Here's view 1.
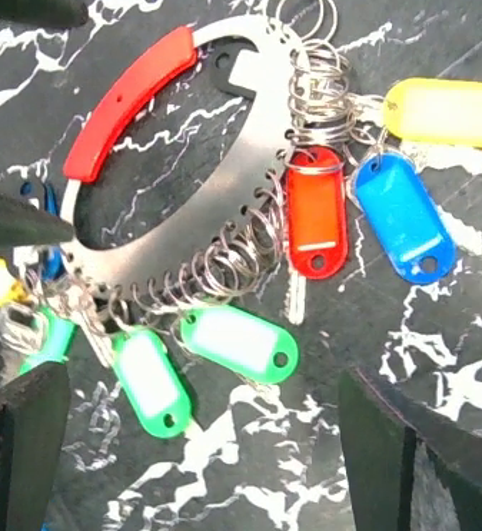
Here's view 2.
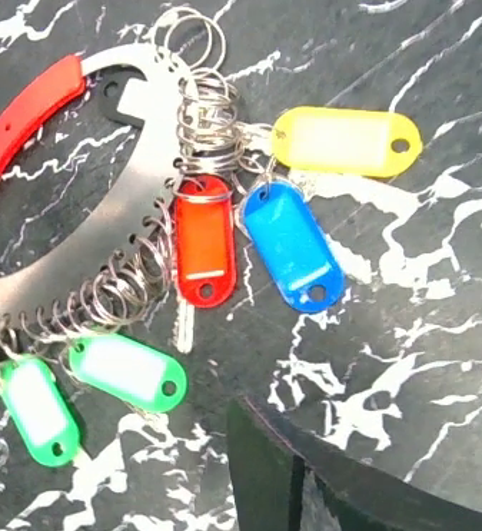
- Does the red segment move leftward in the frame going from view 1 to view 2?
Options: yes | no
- yes
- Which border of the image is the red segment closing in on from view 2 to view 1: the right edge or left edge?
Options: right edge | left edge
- right edge
